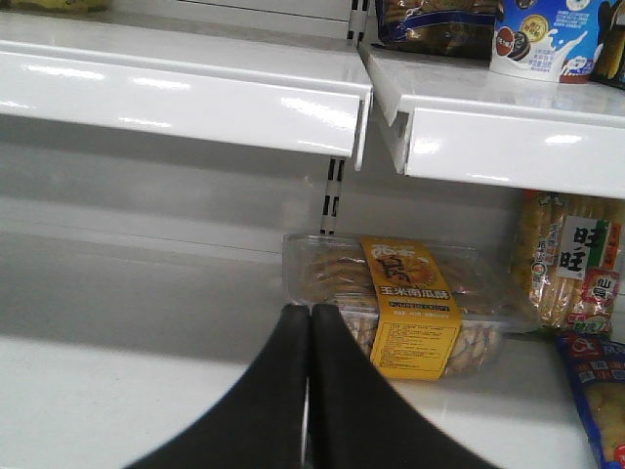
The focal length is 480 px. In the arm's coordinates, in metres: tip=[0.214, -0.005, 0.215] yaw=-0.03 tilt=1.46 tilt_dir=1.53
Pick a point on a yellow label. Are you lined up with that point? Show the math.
Yellow label: at (410, 304)
Where the gripper would land if lowered vertically: below the picture
Error right in the picture ~ 0.108 m
Error up in the picture ~ 0.256 m
Picture right, in the arm's axes = (cos(yaw), sin(yaw)) = (cos(-0.03), sin(-0.03)) = (1.000, -0.030)
Picture up, in the arm's axes = (-sin(yaw), cos(yaw)) = (0.030, 1.000)
Move = error right * picture right + error up * picture up = 0.108 * (1.000, -0.030) + 0.256 * (0.030, 1.000) = (0.116, 0.253) m
Goal = tip + move = (0.214, -0.005) + (0.116, 0.253) = (0.330, 0.248) m
Length of the move = sqrt(0.116**2 + 0.253**2) = 0.278 m
Lined up (within 0.02 m)? 0.278 >= 0.02, so no
